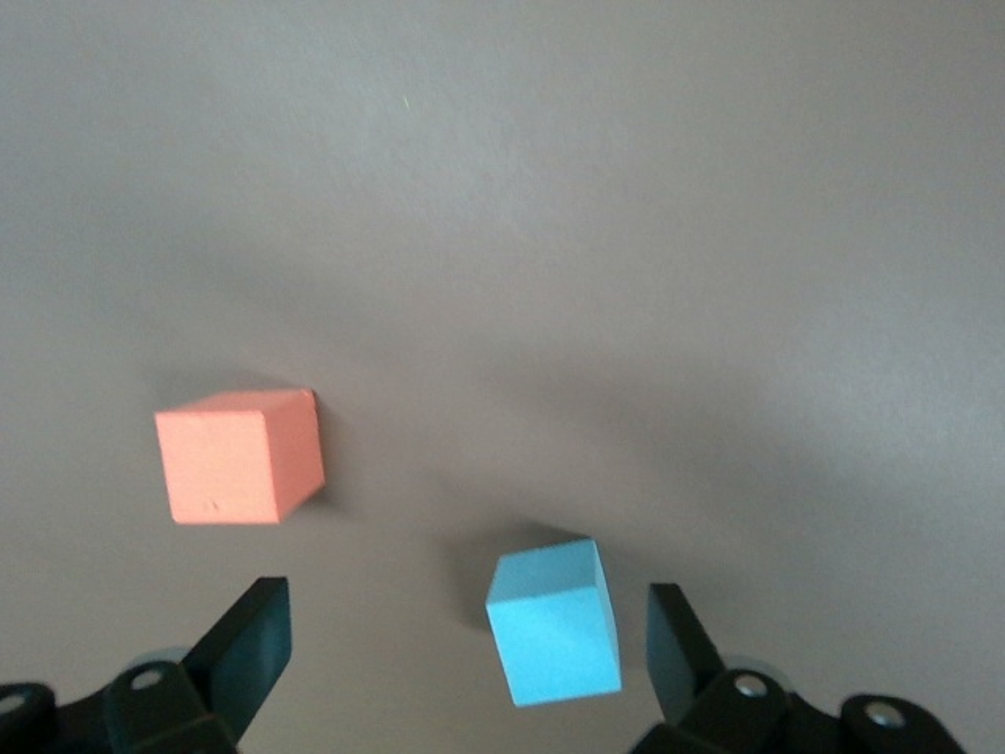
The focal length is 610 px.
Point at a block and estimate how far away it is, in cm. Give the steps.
Pixel: (239, 451)
Opposite edges: (164, 467), (320, 450)
Span in pixels = sqrt((320 - 164)**2 + (467 - 450)**2) = 157 px
True span ~ 8.2 cm
Distance = focal length * true span / span in pixels = 610 * 8.2 / 157 = 31.9 cm
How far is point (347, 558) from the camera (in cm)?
38.4
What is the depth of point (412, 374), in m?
0.357
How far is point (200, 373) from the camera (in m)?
0.369
